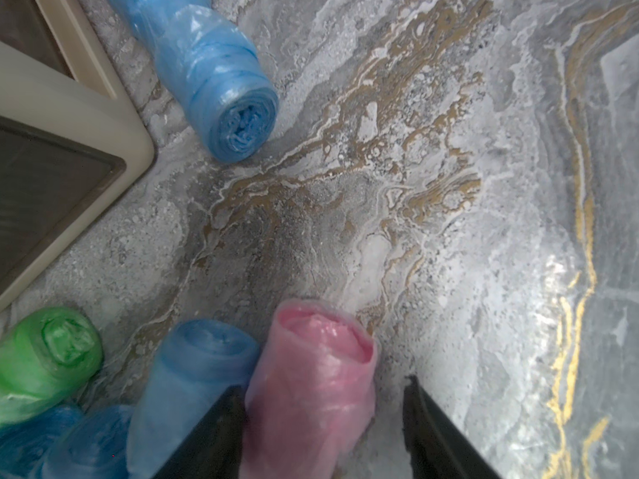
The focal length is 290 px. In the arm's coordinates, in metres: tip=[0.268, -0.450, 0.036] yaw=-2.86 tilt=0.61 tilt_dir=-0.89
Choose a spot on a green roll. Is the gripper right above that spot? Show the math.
Green roll: pixel (26, 357)
Spot straight below the gripper: (341, 375)
Gap right in the picture ≈ -0.132 m
Gap up in the picture ≈ 0.006 m
Picture right, in the arm's axes = (cos(yaw), sin(yaw)) = (cos(-2.86), sin(-2.86)) = (-0.961, -0.278)
Picture up, in the arm's axes = (-sin(yaw), cos(yaw)) = (0.278, -0.961)
Move = gap right · picture right + gap up · picture up = -0.132 · (-0.961, -0.278) + 0.006 · (0.278, -0.961) = (0.129, 0.031) m
Target = tip + move = (0.268, -0.450) + (0.129, 0.031) = (0.397, -0.419) m
Distance to move = √(0.129² + 0.031²) = 0.133 m
Lined up (within 0.02 m)? 0.133 ≥ 0.02, so no
